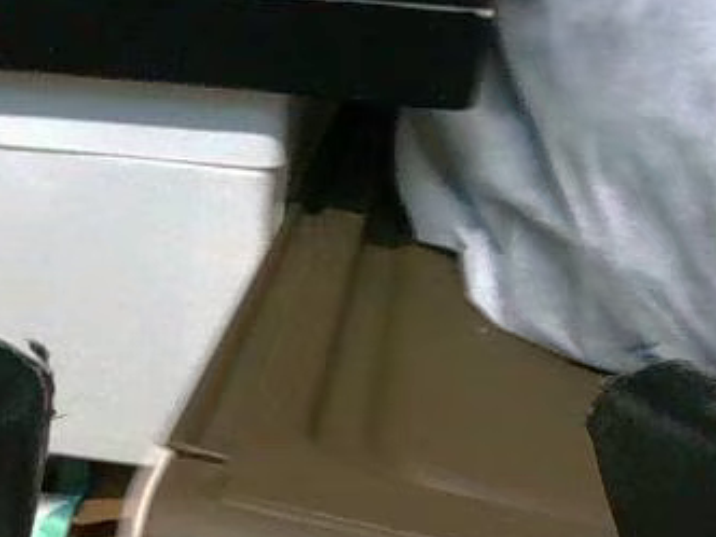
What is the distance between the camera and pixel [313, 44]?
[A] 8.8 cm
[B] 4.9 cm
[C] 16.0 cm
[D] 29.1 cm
D

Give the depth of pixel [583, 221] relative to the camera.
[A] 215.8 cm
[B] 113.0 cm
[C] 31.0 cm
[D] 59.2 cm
C

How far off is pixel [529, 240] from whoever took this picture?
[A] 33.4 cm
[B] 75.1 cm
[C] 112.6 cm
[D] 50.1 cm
A

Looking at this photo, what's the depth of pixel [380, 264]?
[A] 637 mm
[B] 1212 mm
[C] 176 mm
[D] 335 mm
D

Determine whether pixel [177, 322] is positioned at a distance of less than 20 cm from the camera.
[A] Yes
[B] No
B

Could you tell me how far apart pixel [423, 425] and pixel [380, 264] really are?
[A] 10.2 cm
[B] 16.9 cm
A

